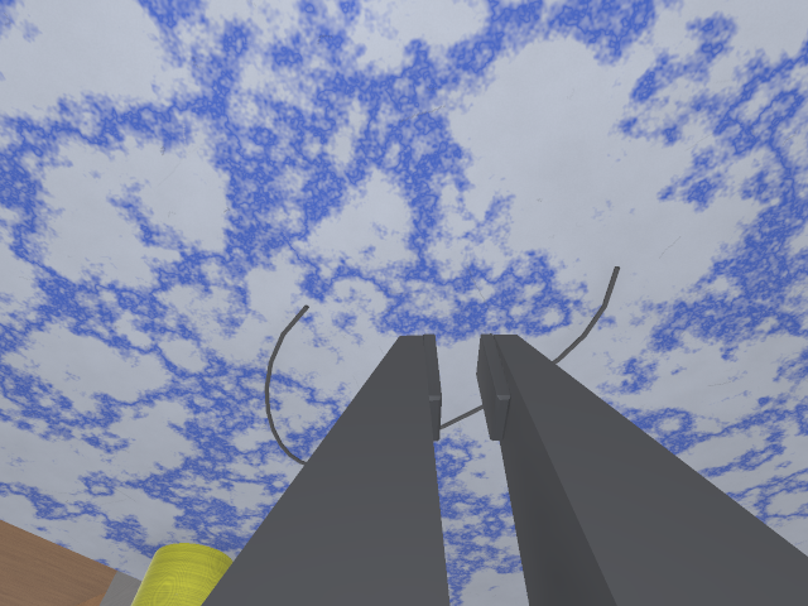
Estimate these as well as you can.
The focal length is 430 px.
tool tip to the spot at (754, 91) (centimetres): 21.2
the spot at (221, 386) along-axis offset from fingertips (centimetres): 15.6
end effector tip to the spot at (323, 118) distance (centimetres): 15.8
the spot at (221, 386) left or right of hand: left
